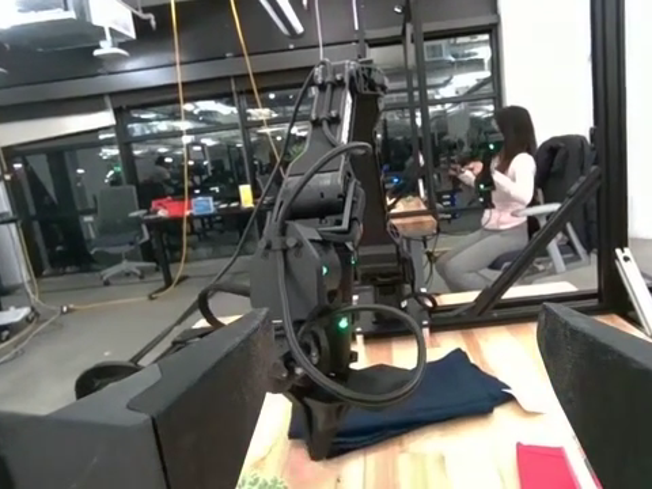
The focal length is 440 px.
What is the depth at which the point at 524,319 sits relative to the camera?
0.68 meters

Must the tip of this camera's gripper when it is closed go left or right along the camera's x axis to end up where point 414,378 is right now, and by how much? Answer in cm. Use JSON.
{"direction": "right", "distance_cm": 5.7}

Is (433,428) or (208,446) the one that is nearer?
(208,446)

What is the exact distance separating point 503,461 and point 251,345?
0.39 m

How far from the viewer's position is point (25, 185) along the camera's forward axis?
4.10m

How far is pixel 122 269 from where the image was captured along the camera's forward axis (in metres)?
4.27

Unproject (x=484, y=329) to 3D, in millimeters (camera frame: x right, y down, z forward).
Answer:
(252, 135, 679)

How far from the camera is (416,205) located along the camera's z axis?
6.735ft

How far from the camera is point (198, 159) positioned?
155.05 inches

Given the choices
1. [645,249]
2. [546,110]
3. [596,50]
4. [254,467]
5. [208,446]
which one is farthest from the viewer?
[546,110]

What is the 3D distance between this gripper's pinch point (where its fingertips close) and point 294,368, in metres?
0.26

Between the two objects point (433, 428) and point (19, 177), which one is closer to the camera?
point (433, 428)

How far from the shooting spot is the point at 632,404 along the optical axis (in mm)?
69

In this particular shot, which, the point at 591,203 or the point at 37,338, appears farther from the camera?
the point at 37,338

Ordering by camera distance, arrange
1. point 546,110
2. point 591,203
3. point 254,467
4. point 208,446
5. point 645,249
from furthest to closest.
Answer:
point 546,110 → point 645,249 → point 591,203 → point 254,467 → point 208,446

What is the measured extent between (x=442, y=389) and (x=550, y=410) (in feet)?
0.39

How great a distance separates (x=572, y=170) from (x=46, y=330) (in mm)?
3668

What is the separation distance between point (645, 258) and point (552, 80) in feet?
5.20

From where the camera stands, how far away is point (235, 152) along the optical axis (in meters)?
3.89

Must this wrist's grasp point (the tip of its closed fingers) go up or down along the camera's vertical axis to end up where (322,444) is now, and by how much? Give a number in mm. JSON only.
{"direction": "down", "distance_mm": 173}

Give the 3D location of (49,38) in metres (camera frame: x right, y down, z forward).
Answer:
(-2.154, -1.612, 3.617)

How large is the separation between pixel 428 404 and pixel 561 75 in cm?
376.7

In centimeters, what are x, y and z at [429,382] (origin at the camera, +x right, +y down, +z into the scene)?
(12.6, 16.6, 51.9)

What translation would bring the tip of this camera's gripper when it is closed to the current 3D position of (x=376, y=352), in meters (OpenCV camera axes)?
(0.058, 0.142, 0.546)

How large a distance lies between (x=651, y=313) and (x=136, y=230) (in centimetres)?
401.4

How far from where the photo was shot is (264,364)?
0.328 ft

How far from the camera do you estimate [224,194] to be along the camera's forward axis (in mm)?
3925
